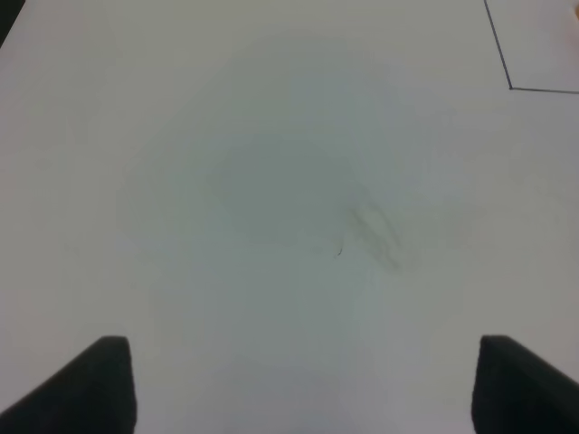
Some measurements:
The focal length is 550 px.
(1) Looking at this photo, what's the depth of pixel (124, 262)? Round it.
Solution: The z-distance from the camera to pixel (124, 262) is 0.40 m.
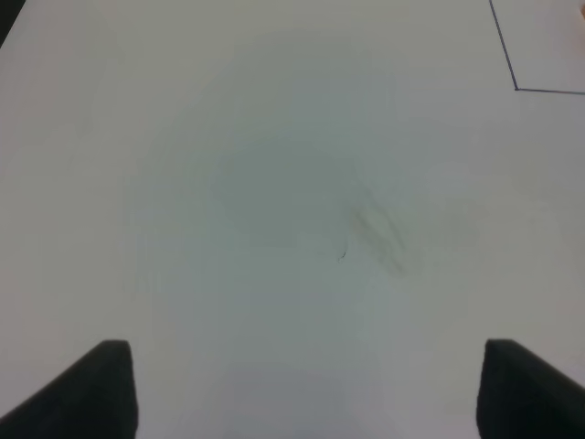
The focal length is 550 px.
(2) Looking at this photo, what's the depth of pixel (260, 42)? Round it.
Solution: The z-distance from the camera to pixel (260, 42) is 0.54 m.
